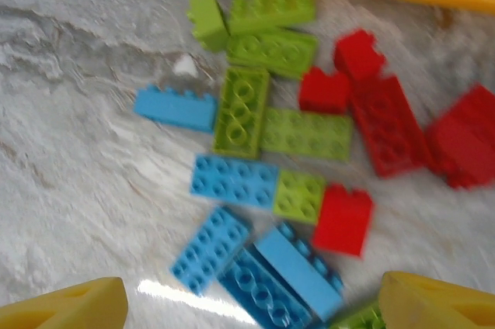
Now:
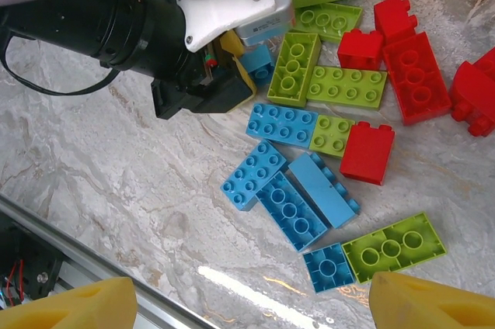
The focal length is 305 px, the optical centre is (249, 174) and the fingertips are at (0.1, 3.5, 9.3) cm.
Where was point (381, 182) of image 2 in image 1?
[360, 252]
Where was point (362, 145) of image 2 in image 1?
[341, 216]
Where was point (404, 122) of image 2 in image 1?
[378, 176]
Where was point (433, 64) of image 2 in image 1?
[409, 113]
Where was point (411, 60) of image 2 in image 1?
[383, 107]
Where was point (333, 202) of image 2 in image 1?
[316, 287]
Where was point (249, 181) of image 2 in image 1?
[205, 260]
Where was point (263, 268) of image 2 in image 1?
out of view
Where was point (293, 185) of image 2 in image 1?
[262, 265]
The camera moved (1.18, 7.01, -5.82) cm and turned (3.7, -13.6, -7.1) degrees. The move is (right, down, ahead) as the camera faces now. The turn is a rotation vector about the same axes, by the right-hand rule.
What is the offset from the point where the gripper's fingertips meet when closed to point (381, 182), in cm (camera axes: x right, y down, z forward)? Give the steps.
Match in image 1: (360, 252)
Lens distortion: small
Without the rotation = (360, 252) rotated by (-3.7, 13.6, 7.1) degrees = (441, 305)
Parallax in y = 305 - 182 = 123 px
Pixels from centre = 305 - 174 = 131 px
Depth = (focal length * move down - pixels from centre * move ahead) / parallax = (305 * 7.01 - 131 * (-5.82)) / 123 = (2138.05 - (-762.42)) / 123 = 2900.47 / 123 = 23.6 cm
Right of the camera = (x - centre x) * depth / focal length = (381 - 249) * 23.6 / 305 = 10.2 cm
Down from the camera = (y - centre y) * depth / focal length = (182 - 174) * 23.6 / 305 = 0.6 cm
From the fingertips = (right, down, depth) - fingertips = (10.2, 0.6, 23.6) - (0.1, 3.5, 9.3) = (10.1, -2.9, 14.3) cm
Between the fingers? no
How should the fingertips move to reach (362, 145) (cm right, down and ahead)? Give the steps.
Match in image 1: (341, 216)
Lens distortion: small
Without the rotation = (341, 216) rotated by (-3.7, 13.6, 7.1) degrees = (421, 259)
Parallax in y = 259 - 145 = 114 px
Pixels from centre = 259 - 174 = 85 px
Depth = (focal length * move down - pixels from centre * move ahead) / parallax = (305 * 7.01 - 85 * (-5.82)) / 114 = (2138.05 - (-494.7)) / 114 = 2632.75 / 114 = 23.1 cm
Right of the camera = (x - centre x) * depth / focal length = (362 - 249) * 23.1 / 305 = 8.6 cm
Down from the camera = (y - centre y) * depth / focal length = (145 - 174) * 23.1 / 305 = -2.2 cm
From the fingertips = (right, down, depth) - fingertips = (8.6, -2.2, 23.1) - (0.1, 3.5, 9.3) = (8.5, -5.7, 13.8) cm
Between the fingers? no
